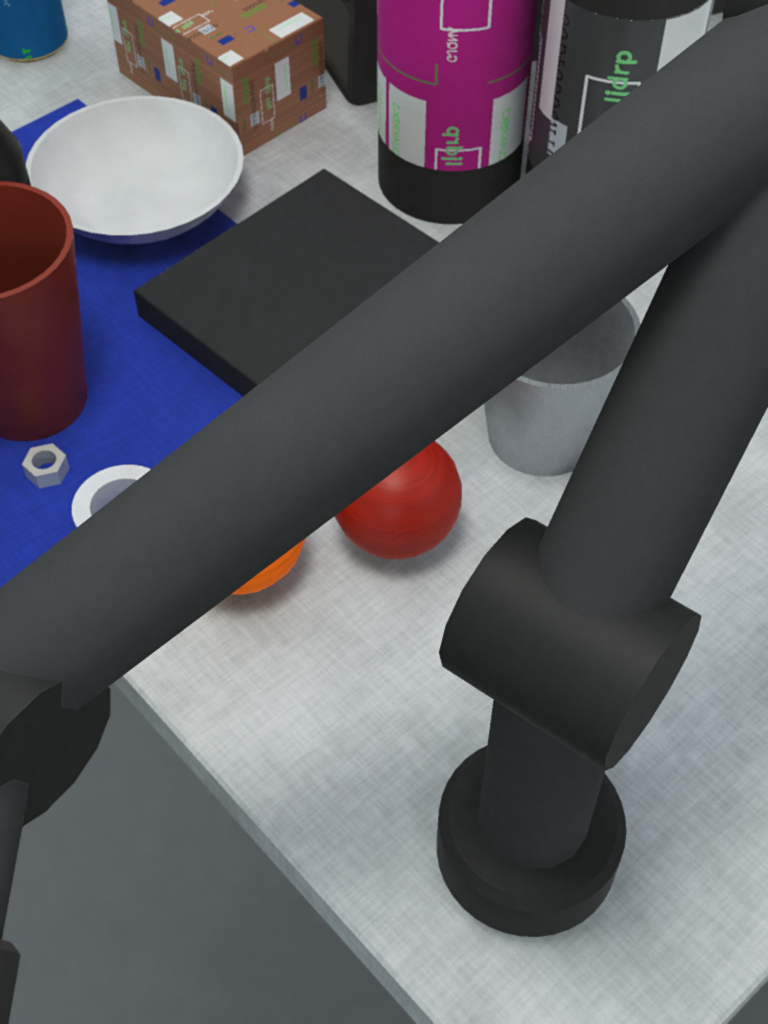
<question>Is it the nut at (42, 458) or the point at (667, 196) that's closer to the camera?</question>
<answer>point at (667, 196)</answer>
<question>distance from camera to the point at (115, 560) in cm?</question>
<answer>38.7</answer>
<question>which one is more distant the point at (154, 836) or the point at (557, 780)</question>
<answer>point at (154, 836)</answer>
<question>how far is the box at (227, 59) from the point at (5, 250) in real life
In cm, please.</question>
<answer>20.3</answer>
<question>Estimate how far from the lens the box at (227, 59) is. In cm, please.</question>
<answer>80.1</answer>
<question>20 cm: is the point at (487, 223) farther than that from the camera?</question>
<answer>Yes</answer>
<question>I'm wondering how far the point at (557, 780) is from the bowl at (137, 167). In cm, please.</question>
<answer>52.2</answer>
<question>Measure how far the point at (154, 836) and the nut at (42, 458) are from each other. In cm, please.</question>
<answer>93.4</answer>
